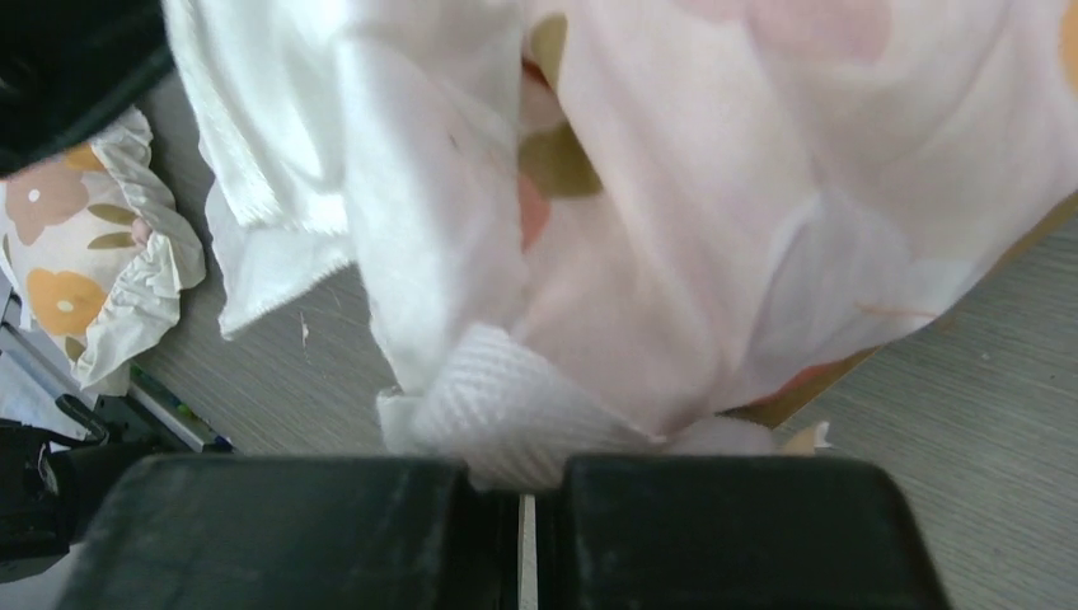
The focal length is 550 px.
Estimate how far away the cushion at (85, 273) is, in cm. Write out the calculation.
Physical span ~ 13.4 cm
Edge pixels: (24, 308), (184, 220)
Span in pixels = sqrt((184 - 24)**2 + (308 - 220)**2) = 183 px
Depth = focal length * physical span / span in pixels = 550 * 13.4 / 183 = 40.3 cm
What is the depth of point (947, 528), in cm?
20.4
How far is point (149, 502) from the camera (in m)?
0.032
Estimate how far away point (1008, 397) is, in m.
0.199
